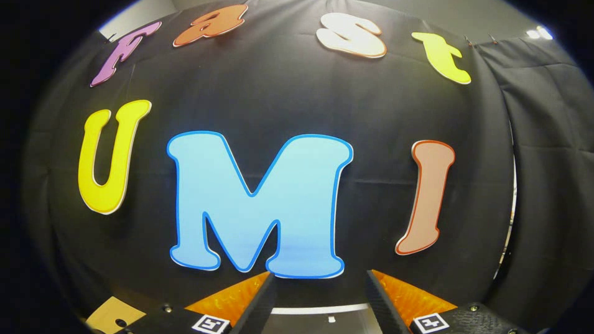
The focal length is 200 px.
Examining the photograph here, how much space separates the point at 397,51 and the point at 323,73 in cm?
24.2

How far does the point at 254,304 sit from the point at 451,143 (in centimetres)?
51.1

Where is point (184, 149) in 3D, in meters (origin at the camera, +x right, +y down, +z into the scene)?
(-0.207, -0.042, 0.320)

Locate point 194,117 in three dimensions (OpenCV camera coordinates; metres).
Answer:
(-0.196, -0.112, 0.334)

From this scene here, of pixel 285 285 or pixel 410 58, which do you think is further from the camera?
pixel 410 58

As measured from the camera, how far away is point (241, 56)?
0.356 meters

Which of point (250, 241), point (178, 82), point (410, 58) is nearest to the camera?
point (250, 241)

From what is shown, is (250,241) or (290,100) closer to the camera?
(250,241)

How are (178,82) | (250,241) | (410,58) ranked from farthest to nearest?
(410,58)
(178,82)
(250,241)

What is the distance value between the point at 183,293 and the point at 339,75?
63.8cm

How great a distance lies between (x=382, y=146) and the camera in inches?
13.71

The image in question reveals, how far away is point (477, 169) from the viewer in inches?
14.64

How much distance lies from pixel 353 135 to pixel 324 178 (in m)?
0.107

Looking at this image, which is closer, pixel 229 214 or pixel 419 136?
pixel 229 214

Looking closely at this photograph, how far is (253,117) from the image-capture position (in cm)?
33.9

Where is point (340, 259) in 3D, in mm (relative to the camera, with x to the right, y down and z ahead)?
(75, 186, 311)

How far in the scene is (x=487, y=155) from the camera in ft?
1.194

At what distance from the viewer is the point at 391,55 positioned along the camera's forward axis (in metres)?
0.383

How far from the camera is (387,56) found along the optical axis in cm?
38.1

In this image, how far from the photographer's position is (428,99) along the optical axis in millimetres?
372

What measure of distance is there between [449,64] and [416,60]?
0.467ft

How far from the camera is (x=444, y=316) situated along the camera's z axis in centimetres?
4.5

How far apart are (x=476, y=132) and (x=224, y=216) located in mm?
660
